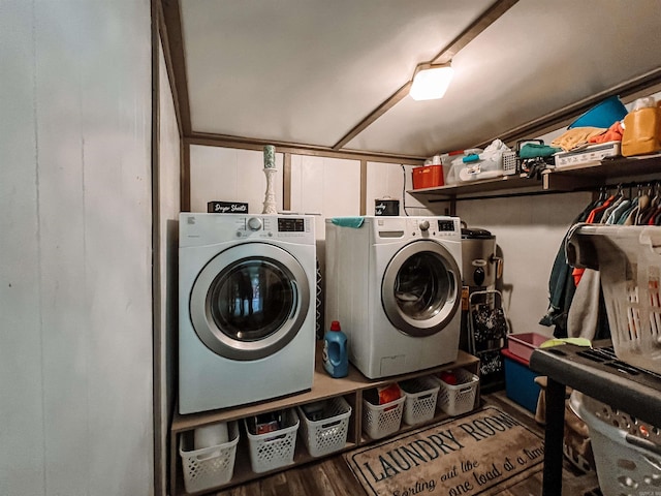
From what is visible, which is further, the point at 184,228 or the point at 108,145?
the point at 184,228

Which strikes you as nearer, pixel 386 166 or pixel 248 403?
pixel 248 403

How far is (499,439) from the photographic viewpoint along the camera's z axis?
1688mm

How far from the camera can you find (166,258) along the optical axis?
1.23 m

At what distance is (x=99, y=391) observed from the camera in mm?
491

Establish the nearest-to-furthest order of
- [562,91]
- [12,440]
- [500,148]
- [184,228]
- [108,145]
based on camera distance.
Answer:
[12,440]
[108,145]
[184,228]
[562,91]
[500,148]

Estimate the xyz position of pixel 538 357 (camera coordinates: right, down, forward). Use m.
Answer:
(0.47, 0.25, 0.67)

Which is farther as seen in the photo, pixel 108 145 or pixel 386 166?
pixel 386 166

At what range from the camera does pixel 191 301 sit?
134 cm

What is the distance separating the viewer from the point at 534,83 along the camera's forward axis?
1614 mm

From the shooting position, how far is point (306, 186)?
253 cm

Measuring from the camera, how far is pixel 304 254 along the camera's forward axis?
1.54 metres

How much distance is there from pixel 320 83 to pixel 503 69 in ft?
3.04

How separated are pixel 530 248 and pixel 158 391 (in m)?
2.53

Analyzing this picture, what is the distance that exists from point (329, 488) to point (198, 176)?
6.92 ft

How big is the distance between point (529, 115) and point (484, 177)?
469 mm

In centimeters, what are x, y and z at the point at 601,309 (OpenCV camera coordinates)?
(143, 32, 155)

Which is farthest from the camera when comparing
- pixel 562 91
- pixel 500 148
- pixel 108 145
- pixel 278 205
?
pixel 278 205

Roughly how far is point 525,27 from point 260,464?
88.5 inches

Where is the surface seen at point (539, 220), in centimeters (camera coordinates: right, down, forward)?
(156, -20, 221)

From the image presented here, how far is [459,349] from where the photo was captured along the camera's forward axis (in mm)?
2182

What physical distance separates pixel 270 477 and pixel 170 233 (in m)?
1.29

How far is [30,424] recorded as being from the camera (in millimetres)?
295
